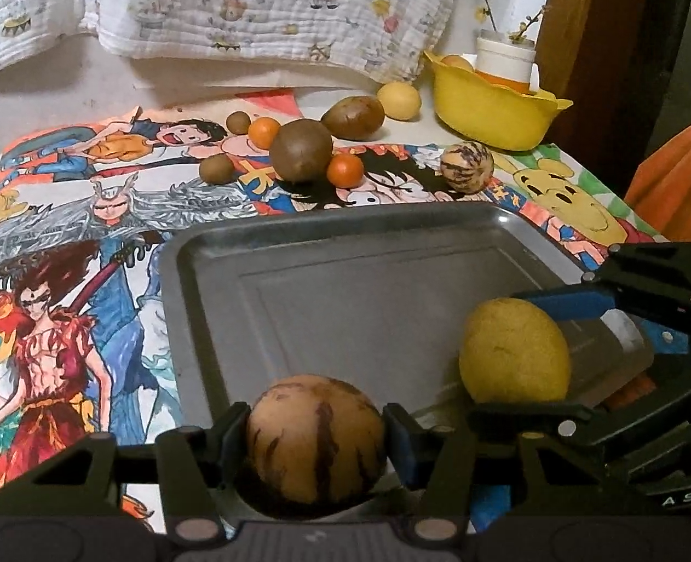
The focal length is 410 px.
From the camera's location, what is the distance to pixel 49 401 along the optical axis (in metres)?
0.15

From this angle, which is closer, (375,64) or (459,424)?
(459,424)

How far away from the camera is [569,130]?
0.59 meters

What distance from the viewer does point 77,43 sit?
0.32 meters

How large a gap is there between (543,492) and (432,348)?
157mm

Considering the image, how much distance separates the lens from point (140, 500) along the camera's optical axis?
0.13 m

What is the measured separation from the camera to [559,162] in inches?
20.97

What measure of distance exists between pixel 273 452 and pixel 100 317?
13.6 centimetres

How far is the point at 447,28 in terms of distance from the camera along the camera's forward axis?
0.53 meters

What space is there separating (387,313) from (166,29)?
0.35m

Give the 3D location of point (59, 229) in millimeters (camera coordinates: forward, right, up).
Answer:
(239, -205, 42)

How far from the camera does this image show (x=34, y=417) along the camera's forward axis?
14.3 centimetres

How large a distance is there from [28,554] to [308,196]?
1.039 feet

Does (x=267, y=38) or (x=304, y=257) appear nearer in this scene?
(x=304, y=257)

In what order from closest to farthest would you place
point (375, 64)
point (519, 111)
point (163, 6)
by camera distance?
point (163, 6) → point (519, 111) → point (375, 64)

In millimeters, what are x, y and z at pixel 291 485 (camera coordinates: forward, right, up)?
(119, -17, -67)

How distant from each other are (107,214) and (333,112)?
26.9 centimetres

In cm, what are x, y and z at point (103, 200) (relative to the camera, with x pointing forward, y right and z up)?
(28.0, -19.3, 6.9)

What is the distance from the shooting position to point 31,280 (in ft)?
0.63

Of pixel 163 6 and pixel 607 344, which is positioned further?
pixel 163 6

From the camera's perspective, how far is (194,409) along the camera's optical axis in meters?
0.15

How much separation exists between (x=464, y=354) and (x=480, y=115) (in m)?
0.41

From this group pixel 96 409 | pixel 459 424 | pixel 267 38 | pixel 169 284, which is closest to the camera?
pixel 96 409
